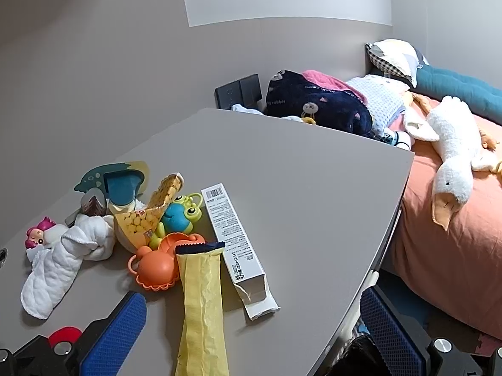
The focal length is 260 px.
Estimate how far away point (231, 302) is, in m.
0.22
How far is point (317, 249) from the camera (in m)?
0.25
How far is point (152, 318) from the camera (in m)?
0.21
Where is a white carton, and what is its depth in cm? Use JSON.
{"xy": [245, 269], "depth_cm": 21.0}
